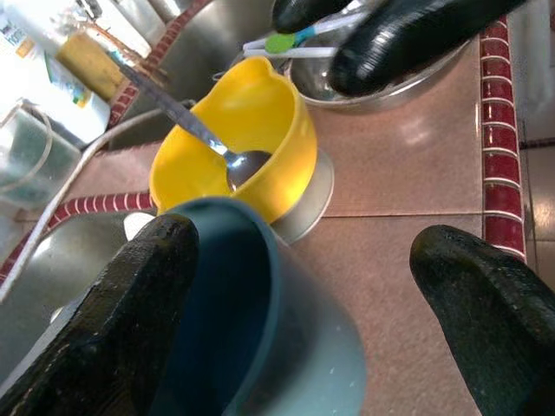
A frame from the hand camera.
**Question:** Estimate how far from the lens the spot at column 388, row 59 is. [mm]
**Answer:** Maybe 102 mm.

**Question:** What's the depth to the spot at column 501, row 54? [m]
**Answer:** The camera is 0.23 m from the spot at column 501, row 54.

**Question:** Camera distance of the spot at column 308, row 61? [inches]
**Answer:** Depth: 11 in.

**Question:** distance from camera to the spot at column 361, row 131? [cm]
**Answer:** Roughly 25 cm from the viewpoint.

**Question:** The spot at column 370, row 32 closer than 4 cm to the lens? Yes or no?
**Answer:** No.

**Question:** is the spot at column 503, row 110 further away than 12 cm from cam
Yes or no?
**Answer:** Yes.

